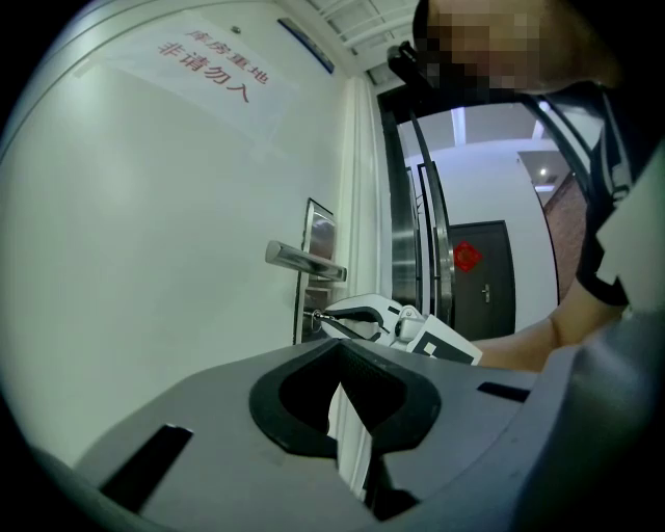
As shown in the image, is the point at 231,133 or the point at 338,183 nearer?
the point at 231,133

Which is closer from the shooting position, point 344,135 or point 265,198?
point 265,198

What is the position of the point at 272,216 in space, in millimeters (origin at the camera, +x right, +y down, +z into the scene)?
(-87, -67, 205)

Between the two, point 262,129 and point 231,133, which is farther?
point 262,129

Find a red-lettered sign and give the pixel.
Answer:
[205,74]

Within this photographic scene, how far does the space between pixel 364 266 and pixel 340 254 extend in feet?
0.201

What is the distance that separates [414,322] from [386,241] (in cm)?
38.8

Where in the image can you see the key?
[317, 315]

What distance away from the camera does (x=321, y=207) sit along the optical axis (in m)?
0.285

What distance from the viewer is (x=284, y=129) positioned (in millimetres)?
216

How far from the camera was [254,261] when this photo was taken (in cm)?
18.2

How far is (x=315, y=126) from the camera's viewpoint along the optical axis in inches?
11.13

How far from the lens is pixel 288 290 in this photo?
0.725 ft

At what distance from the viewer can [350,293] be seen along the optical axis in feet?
0.969

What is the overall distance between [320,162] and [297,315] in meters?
0.298

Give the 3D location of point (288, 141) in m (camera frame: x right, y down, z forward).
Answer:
(-0.081, -0.214, 0.225)

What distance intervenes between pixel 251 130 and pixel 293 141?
83 millimetres

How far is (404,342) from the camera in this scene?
0.486ft

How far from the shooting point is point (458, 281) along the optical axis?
3267 millimetres
